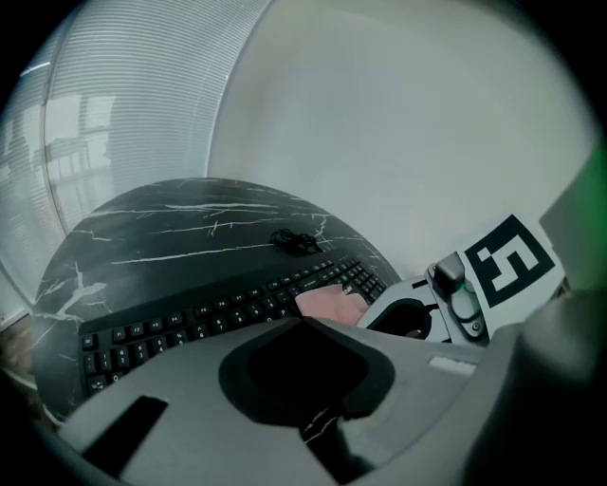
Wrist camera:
Operator: Of pixel x=431, y=274 and pixel x=251, y=241, which is a longer way from the camera?
A) pixel x=251, y=241
B) pixel x=431, y=274
Robot: A
Operator: Find the depth of pixel x=263, y=282.
A) 28.6 cm
B) 17.3 cm
Robot: B
Operator: Pixel x=199, y=306 is how far from the camera?
A) 11.7 cm
B) 23.7 cm
C) 16.7 cm
D) 33.8 cm
Robot: A
Operator: Would you say pixel x=428, y=276 sits under 8 cm away from the camera?
A) No
B) Yes
Robot: A
Operator: How far apart are pixel x=428, y=276 and pixel x=198, y=324 in real space, point to point?
A) 44.8 cm
B) 22.8 cm
Robot: B
